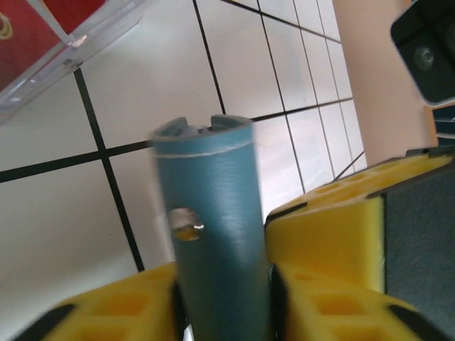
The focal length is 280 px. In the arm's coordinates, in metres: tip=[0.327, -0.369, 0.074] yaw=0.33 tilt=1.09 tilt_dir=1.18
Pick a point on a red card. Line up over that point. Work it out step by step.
Red card: at (29, 39)
Going straight down, the gripper lands at: (125, 266)
Offset right in the picture ~ -0.061 m
Offset up in the picture ~ 0.068 m
Picture right, in the arm's axes = (cos(yaw), sin(yaw)) = (cos(0.33), sin(0.33)) = (0.946, 0.324)
Picture up, in the arm's axes = (-sin(yaw), cos(yaw)) = (-0.324, 0.946)
Move = offset right * picture right + offset up * picture up = -0.061 * (0.946, 0.324) + 0.068 * (-0.324, 0.946) = (-0.080, 0.045) m
Goal = tip + move = (0.327, -0.369) + (-0.080, 0.045) = (0.247, -0.324) m
Length of the move = sqrt((-0.080)**2 + 0.045**2) = 0.092 m
Lined up already (within 0.02 m)? 0.092 >= 0.02, so no
